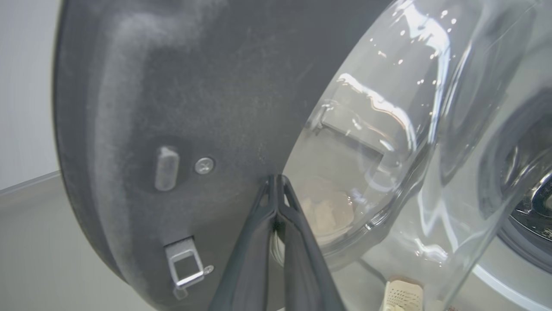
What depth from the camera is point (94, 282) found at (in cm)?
44.6

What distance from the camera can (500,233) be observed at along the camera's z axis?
0.340 m

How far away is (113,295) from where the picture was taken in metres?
0.438
